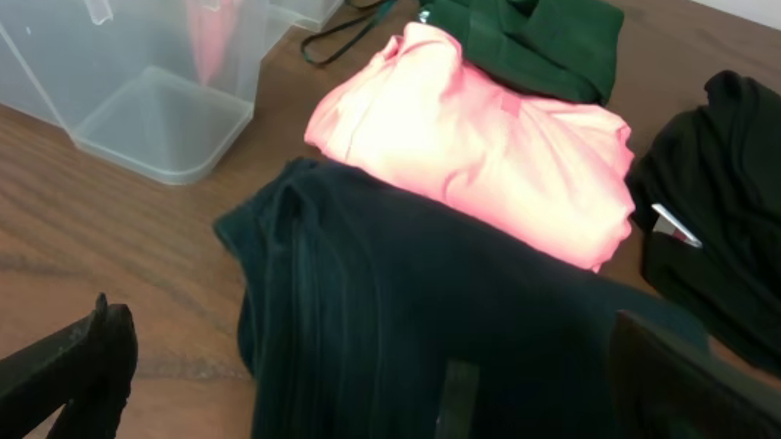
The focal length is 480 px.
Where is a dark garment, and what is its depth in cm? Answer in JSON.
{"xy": [401, 298], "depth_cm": 17.9}
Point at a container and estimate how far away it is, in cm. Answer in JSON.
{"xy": [102, 15], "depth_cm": 17.4}
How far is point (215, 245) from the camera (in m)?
0.23
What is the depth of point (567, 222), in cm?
23.0
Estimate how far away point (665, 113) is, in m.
0.36
